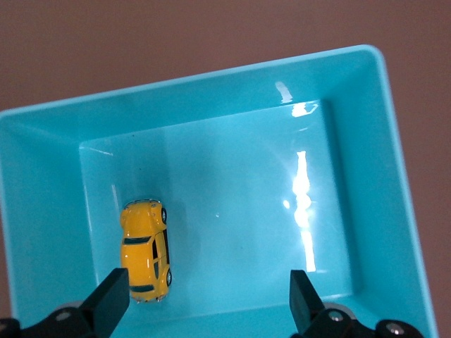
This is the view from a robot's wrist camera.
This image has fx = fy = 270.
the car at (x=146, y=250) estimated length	108 mm
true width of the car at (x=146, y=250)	50 mm
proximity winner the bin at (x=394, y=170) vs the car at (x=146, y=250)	The bin
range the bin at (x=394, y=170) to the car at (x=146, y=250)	237 mm
